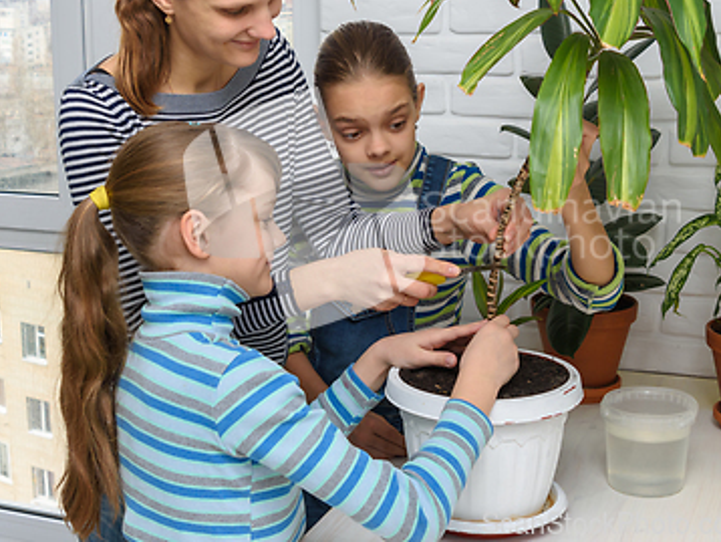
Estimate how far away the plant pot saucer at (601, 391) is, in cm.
143.6
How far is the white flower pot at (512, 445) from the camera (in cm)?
96.2
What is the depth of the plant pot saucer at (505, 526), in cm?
97.6
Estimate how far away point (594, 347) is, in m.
1.438
